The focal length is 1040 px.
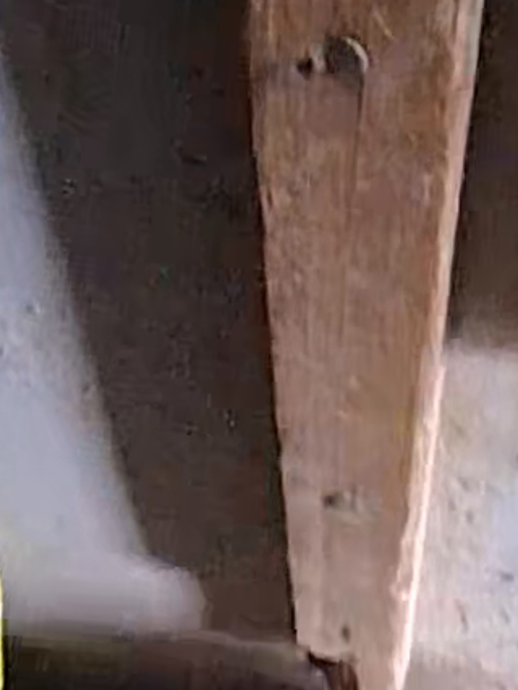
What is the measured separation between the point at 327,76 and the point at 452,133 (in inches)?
0.91

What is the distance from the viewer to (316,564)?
1.023 ft

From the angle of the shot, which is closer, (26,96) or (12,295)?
(26,96)

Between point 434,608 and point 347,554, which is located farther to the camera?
point 434,608

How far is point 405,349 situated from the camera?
0.717ft

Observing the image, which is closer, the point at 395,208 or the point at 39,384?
the point at 395,208

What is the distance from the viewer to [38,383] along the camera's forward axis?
0.320 metres

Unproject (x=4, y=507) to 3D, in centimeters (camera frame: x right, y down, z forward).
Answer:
(-9.3, 5.9, 39.7)

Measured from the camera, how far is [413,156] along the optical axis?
174 millimetres

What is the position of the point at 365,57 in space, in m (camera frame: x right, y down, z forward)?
(0.017, -0.045, 0.160)

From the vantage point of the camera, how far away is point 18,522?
406mm

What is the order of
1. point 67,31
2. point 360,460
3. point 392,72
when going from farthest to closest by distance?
point 360,460
point 67,31
point 392,72

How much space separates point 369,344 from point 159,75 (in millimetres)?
72

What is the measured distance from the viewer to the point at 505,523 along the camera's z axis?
30.8cm

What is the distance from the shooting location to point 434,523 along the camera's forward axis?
0.317 metres

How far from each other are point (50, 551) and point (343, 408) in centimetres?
21.0

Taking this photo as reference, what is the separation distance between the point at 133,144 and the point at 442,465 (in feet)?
0.417

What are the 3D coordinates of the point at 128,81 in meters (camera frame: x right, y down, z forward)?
(-0.028, -0.056, 0.220)

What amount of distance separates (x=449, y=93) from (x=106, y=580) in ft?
1.003

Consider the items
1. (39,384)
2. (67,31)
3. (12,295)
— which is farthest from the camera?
(39,384)

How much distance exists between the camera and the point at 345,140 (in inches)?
6.95

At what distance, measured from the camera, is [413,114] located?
16.6 cm
